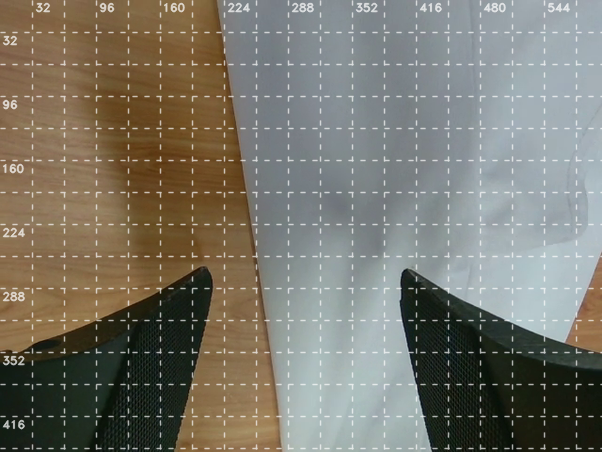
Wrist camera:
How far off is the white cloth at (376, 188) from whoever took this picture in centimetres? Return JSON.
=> {"value_cm": 17}
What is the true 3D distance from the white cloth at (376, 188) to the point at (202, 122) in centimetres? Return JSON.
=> {"value_cm": 8}
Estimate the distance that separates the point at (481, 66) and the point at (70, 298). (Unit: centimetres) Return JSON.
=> {"value_cm": 20}
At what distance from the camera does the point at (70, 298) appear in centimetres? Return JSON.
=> {"value_cm": 15}
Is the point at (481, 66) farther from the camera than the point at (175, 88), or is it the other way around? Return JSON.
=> {"value": "point at (481, 66)"}
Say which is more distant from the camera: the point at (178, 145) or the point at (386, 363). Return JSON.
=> {"value": "point at (386, 363)"}
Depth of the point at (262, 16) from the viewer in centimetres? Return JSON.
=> {"value_cm": 12}
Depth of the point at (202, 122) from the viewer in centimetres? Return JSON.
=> {"value_cm": 13}
